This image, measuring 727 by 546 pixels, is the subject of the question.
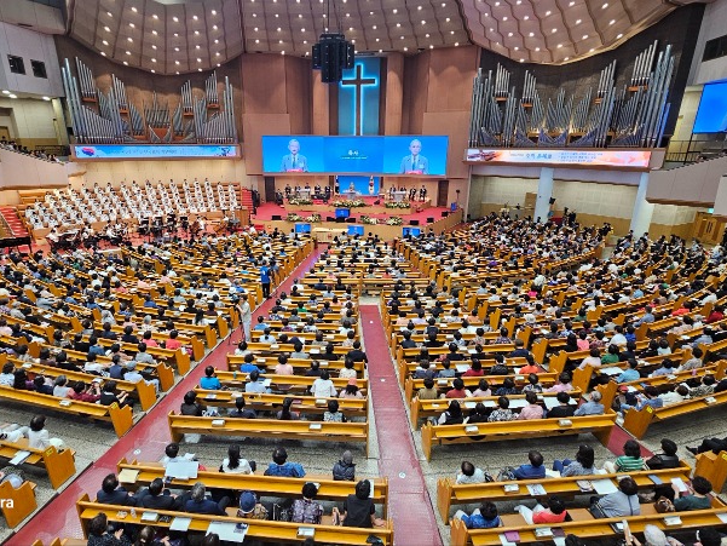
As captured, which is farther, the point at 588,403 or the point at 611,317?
the point at 611,317

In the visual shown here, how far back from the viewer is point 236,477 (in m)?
5.94

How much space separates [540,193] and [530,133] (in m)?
3.85

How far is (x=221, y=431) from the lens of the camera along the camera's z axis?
7348mm

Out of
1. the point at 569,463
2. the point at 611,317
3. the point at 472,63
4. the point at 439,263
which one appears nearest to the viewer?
the point at 569,463

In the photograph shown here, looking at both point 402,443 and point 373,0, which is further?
point 373,0

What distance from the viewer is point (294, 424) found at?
7238mm

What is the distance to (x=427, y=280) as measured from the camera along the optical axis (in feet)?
52.4

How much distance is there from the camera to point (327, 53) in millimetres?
16827

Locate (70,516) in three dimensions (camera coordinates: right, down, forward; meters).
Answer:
(-4.37, 3.62, 6.06)

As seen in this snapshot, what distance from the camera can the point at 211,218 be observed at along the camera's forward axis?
28.9 m

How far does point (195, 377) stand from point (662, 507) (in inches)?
363

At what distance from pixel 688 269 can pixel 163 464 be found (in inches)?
739

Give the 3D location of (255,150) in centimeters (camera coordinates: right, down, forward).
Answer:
(-849, -957, 3246)

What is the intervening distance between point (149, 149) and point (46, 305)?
20.8m

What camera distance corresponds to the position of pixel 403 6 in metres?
27.0

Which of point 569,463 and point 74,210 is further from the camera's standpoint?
point 74,210

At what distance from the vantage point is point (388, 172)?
32135 millimetres

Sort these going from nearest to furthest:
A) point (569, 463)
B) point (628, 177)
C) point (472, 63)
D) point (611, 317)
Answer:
1. point (569, 463)
2. point (611, 317)
3. point (628, 177)
4. point (472, 63)

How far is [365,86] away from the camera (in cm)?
3316

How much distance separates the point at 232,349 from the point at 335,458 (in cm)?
522

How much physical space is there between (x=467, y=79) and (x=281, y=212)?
53.1 ft

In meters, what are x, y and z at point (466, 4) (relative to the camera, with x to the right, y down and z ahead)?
(6.19, -16.31, 25.68)
